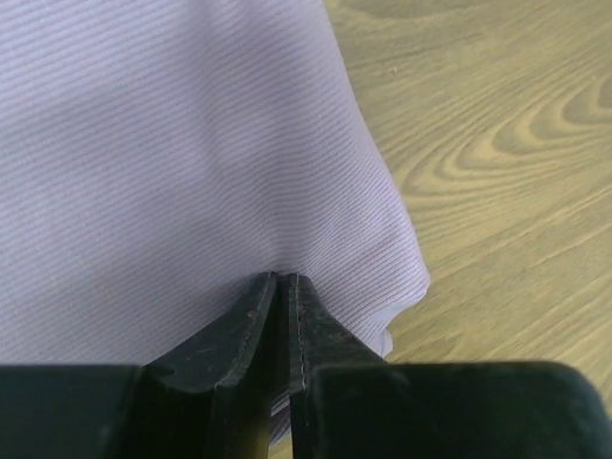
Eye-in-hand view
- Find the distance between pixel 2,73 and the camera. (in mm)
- approximately 113 mm
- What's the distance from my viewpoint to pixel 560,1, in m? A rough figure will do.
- approximately 0.19 m
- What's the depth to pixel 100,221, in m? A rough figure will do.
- approximately 0.13 m
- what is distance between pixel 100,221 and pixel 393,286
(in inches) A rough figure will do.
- approximately 4 in
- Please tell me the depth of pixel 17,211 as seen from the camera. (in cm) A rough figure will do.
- approximately 12 cm
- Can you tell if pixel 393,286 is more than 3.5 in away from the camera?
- yes
